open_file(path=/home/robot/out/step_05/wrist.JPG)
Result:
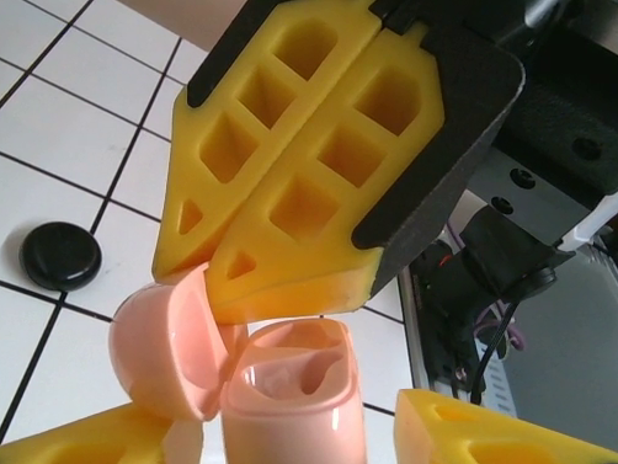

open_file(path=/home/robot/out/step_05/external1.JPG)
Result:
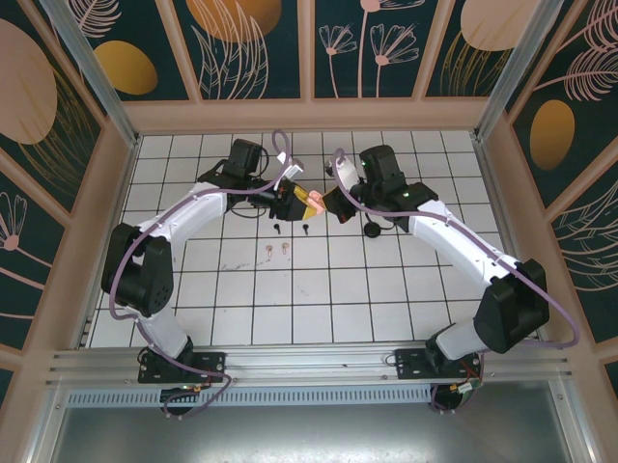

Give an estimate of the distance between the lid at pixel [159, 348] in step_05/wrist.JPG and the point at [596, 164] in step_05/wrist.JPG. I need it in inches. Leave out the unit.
4.0

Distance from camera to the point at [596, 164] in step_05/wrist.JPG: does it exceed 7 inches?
No.

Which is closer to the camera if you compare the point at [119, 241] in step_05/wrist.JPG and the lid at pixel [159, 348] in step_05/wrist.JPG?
lid at pixel [159, 348] in step_05/wrist.JPG

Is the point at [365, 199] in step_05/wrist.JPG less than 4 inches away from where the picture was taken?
Yes.

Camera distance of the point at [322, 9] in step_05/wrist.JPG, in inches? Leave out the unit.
3.6

